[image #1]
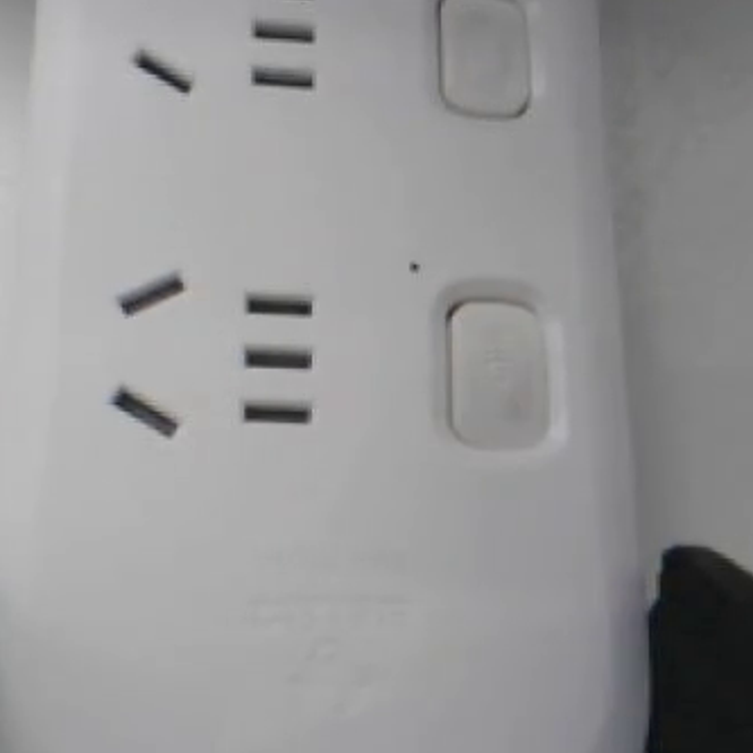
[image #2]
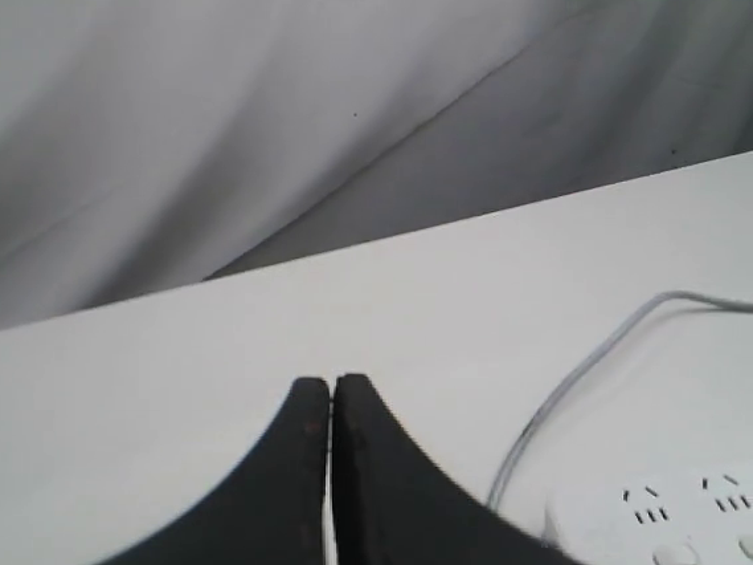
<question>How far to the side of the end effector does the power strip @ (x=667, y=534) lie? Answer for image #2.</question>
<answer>Right 6.6 in</answer>
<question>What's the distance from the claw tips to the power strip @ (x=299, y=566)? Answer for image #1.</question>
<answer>0.6 in</answer>
